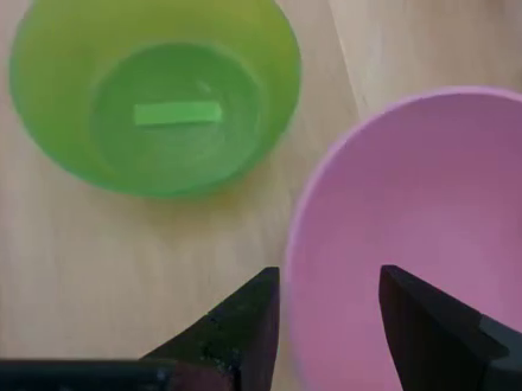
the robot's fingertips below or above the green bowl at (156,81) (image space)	Below
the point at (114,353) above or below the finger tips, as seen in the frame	Below
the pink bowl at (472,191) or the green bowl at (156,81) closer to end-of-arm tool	The pink bowl
